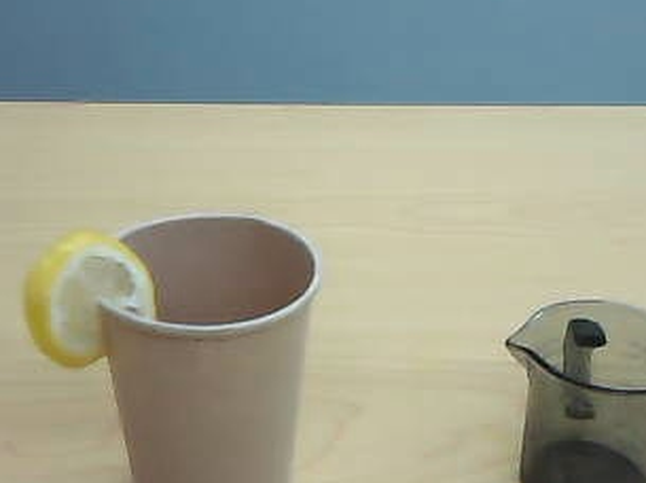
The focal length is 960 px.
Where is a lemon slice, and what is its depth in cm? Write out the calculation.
Location: (83, 299)
Endpoints: (33, 340), (133, 252)
Size in pixels = √((133 − 33)² + (340 − 252)²) = 133 px
Actual size ≈ 4.0 cm
Distance from the camera = focal length × actual size ÷ size in pixels = 960 × 4.0 ÷ 133 = 28.9 cm
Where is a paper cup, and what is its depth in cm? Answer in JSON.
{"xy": [212, 373], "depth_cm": 28.1}
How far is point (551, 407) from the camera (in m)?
0.325
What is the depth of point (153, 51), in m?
1.687
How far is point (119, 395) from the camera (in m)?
0.303
